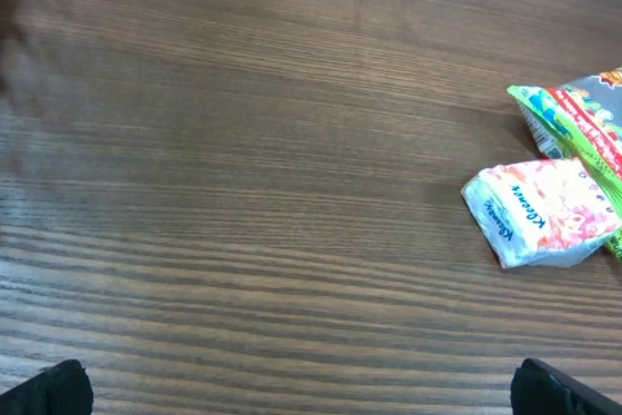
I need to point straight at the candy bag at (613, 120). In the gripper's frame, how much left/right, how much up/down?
right 0.187 metres, then up 0.023 metres
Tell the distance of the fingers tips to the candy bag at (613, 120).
0.266 metres
